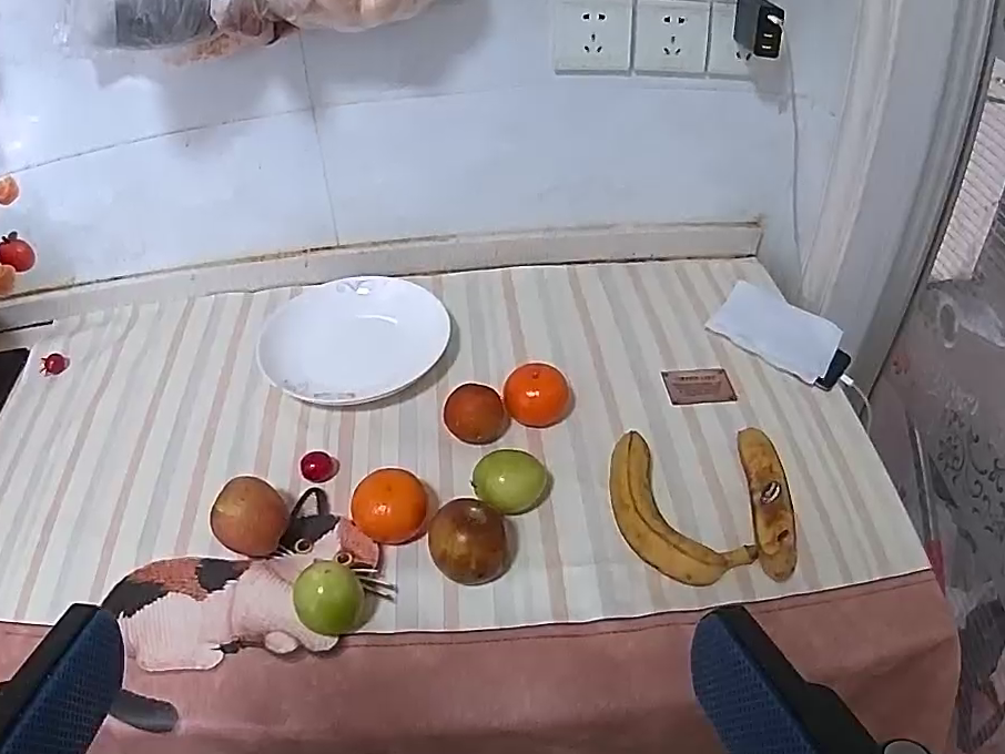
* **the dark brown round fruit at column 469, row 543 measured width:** 6.2 cm
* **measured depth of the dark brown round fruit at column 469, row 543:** 51.3 cm
